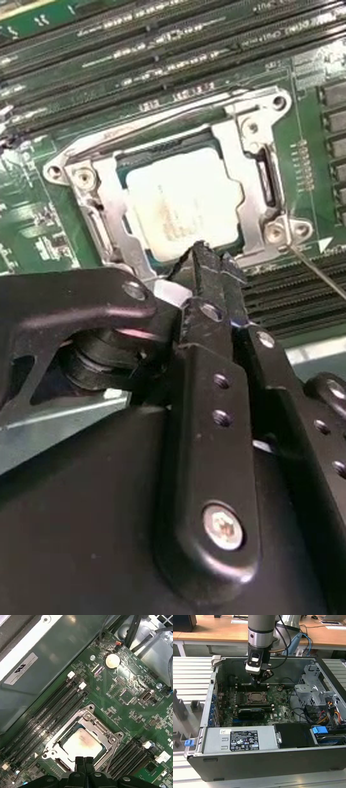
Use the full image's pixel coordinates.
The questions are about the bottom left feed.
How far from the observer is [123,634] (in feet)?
0.820

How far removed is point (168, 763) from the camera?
0.238 metres

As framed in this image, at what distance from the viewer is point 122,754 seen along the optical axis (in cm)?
23.2

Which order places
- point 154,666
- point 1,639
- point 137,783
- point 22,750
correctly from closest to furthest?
point 1,639
point 137,783
point 22,750
point 154,666

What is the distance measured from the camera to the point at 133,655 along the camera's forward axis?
235 millimetres

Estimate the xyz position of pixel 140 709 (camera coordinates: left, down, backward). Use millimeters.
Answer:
(-76, 11, -236)

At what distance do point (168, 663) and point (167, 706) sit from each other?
0.213 feet

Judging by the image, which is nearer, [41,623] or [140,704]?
[41,623]

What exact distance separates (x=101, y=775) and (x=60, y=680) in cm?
14.7

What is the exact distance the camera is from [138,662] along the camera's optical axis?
23.6 cm

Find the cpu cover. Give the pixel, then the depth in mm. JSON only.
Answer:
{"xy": [103, 729], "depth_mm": 225}

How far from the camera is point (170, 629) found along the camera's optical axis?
23.6 centimetres

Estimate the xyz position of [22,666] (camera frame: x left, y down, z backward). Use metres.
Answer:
(0.046, -0.025, -0.117)

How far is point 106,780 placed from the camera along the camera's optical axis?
0.345 ft

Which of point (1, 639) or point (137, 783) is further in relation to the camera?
point (137, 783)

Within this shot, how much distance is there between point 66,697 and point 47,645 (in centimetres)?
11.1

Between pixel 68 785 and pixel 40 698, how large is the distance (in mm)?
148

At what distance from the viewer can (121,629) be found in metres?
0.251
